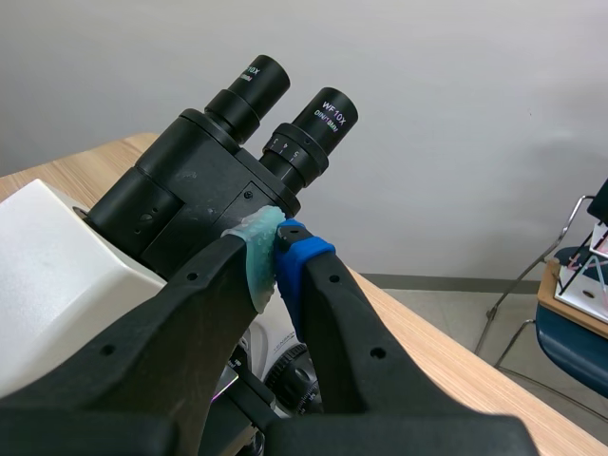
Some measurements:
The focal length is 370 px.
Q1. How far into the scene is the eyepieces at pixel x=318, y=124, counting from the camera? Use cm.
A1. Roughly 19.8 centimetres.

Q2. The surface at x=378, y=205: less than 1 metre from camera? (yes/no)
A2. No.

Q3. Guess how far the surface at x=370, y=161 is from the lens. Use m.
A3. Roughly 1.173 metres.

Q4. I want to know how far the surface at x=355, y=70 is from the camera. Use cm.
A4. Roughly 98.8 centimetres.

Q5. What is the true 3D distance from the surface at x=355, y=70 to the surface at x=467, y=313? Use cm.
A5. Roughly 103.3 centimetres.

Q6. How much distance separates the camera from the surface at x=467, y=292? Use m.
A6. Roughly 1.548 metres.

